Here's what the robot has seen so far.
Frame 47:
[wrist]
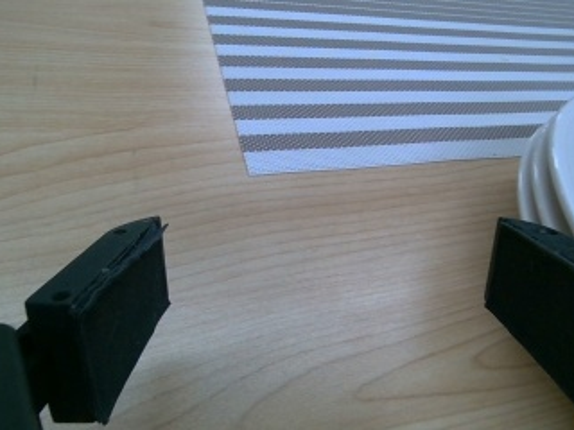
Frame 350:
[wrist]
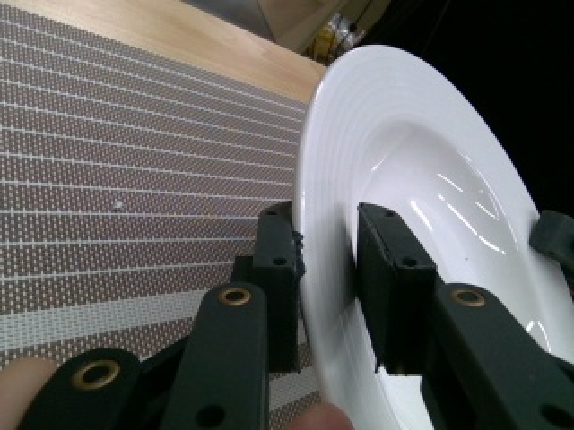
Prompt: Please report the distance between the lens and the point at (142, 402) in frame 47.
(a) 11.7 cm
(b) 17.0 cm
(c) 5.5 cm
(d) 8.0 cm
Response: a

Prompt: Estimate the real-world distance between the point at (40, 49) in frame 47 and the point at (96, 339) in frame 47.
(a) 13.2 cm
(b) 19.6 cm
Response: b

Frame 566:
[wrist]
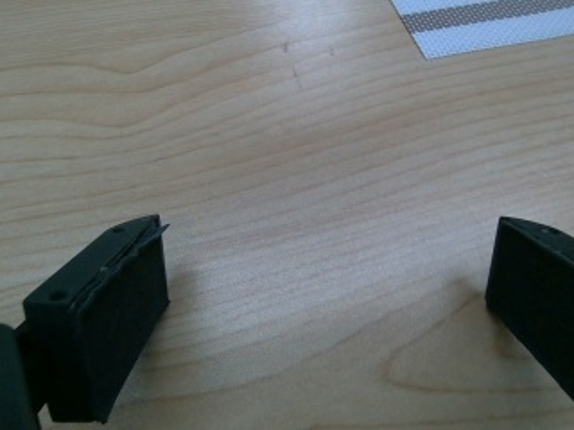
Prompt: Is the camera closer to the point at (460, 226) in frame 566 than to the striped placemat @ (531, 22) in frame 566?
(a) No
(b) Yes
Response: b

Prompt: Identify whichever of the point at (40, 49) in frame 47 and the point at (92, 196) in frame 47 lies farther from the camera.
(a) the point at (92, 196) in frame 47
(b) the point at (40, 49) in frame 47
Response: b

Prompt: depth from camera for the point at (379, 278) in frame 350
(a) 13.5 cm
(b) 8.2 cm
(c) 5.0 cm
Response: b

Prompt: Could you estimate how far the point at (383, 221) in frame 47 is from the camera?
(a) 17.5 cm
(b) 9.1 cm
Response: a

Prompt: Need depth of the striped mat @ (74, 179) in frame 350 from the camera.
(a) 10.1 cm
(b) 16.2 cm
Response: b

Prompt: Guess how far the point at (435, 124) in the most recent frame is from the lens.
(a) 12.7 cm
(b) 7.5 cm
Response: a

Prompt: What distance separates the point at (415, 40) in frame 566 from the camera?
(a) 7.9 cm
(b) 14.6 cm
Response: b

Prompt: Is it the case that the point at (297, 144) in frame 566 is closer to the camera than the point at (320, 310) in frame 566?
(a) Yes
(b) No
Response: b

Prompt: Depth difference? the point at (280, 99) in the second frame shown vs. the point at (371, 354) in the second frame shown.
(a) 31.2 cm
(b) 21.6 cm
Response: b

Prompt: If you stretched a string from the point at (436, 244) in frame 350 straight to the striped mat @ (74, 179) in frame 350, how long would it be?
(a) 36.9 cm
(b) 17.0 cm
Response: b

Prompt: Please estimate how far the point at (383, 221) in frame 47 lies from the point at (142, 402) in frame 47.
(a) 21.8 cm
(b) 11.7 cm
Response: b

